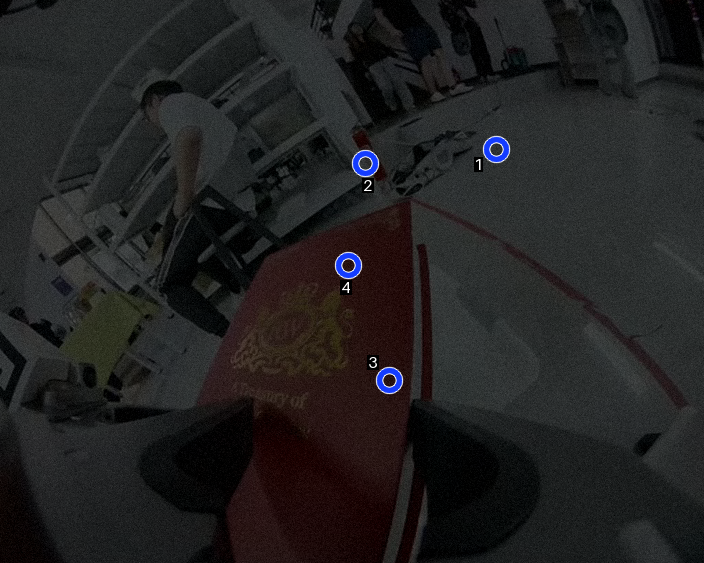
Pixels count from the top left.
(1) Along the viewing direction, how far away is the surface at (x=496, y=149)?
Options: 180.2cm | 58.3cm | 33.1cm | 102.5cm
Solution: 102.5cm
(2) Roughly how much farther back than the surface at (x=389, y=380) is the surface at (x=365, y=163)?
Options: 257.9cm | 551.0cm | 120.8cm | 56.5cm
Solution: 120.8cm
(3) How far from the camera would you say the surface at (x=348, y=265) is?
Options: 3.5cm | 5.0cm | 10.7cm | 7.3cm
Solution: 10.7cm
